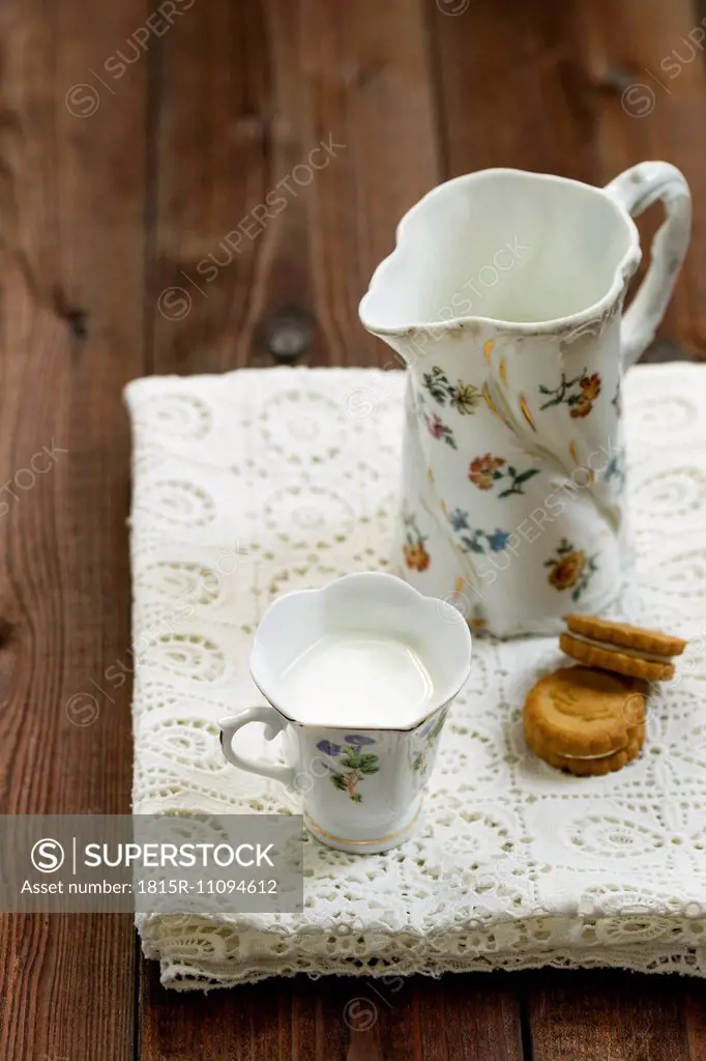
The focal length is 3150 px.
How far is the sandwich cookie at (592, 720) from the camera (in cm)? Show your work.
Opposite edges: (522, 720), (646, 720)
True size: about 4.5 cm
Size in the image = 646 - 522 = 124 px
Distance = focal length * true size / size in the image = 3150 * 4.5 / 124 = 114.3 cm
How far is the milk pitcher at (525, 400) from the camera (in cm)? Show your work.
Opposite edges: (558, 176), (472, 626)
True size: about 16.9 cm
Size in the image = sqrt((558 - 472)^2 + (626 - 176)^2) = 458 px
Distance = focal length * true size / size in the image = 3150 * 16.9 / 458 = 116.2 cm
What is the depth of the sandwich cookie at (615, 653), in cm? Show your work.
Opposite edges: (559, 635), (675, 663)
True size: about 4.3 cm
Size in the image = sqrt((675 - 559)^2 + (663 - 635)^2) = 119 px
Distance = focal length * true size / size in the image = 3150 * 4.3 / 119 = 113.8 cm
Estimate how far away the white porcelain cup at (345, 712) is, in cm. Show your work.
Opposite edges: (407, 583), (311, 834)
True size: about 9.5 cm
Size in the image = sqrt((407 - 311)^2 + (834 - 583)^2) = 269 px
Distance = focal length * true size / size in the image = 3150 * 9.5 / 269 = 111.2 cm
